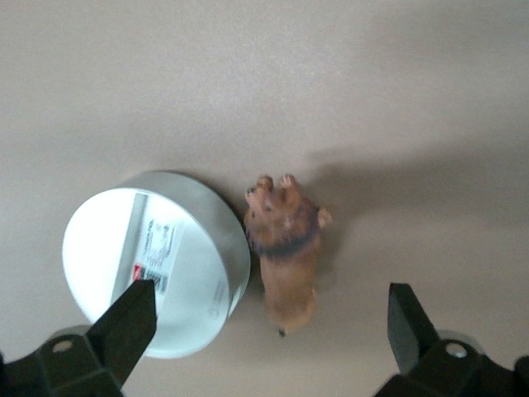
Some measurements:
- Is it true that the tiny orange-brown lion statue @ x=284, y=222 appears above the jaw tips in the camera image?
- Yes.
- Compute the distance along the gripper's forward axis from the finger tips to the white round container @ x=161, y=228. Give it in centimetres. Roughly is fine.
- Approximately 8 centimetres.
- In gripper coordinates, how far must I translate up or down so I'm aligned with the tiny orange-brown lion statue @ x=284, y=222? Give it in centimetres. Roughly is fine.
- Go 3 centimetres up.
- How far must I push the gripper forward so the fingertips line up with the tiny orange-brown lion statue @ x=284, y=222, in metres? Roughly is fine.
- 0.02 metres or so.
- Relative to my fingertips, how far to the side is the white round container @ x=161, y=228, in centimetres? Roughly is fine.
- Close to 7 centimetres to the left.
